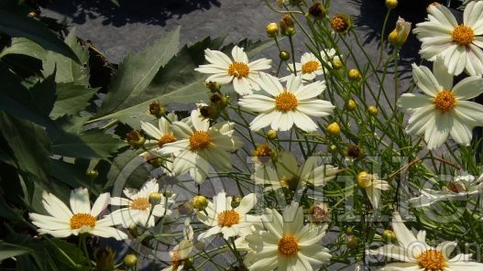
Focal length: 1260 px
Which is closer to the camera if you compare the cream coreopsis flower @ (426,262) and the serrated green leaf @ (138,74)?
The cream coreopsis flower is closer to the camera.
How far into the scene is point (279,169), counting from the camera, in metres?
That's 0.601 metres.
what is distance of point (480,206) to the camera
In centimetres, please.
Estimated at 61.4 centimetres.
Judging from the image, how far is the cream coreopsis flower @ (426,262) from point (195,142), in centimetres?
My estimate is 13.9 centimetres.
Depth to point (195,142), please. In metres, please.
I'd say 0.603 metres.
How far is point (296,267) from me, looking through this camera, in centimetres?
The depth is 55.8 centimetres.
